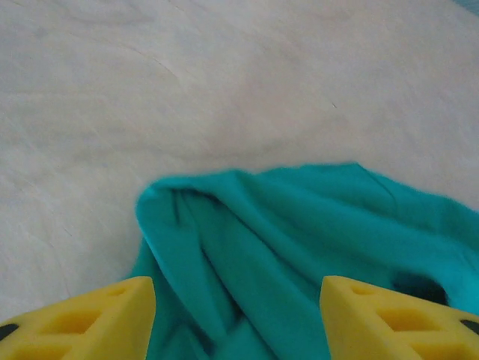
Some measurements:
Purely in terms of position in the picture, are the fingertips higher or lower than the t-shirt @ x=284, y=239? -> Lower
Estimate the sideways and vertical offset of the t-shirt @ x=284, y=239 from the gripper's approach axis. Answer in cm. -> Right by 3 centimeters, down by 5 centimeters
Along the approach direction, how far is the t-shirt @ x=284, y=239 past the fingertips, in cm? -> About 9 centimeters
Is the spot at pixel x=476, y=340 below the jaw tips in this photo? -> Yes
